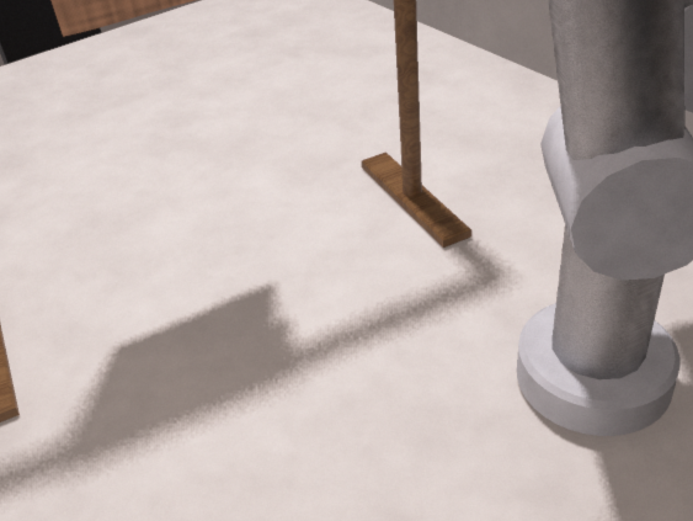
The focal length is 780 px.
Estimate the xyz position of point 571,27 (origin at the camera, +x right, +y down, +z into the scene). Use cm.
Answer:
(11.0, -11.3, 38.2)

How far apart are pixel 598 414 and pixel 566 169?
0.172m

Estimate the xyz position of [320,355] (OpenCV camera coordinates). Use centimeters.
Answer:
(-2.0, 7.5, 61.1)

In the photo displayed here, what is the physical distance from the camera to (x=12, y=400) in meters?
0.586

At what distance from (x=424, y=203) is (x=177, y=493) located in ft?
1.160

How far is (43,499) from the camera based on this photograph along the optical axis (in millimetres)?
527

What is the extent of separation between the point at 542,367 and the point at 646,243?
136 mm

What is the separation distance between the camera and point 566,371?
53.0 cm

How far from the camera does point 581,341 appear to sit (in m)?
0.509

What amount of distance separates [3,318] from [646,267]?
529 millimetres

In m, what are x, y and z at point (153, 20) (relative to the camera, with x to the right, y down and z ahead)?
(-0.296, -0.367, 1.192)

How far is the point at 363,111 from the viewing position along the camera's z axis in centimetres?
91.0

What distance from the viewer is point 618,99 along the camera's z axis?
15.46 inches

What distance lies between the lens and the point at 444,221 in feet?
2.336

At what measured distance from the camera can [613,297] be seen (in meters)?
0.475

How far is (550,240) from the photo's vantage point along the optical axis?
2.282ft

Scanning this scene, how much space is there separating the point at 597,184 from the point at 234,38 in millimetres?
807
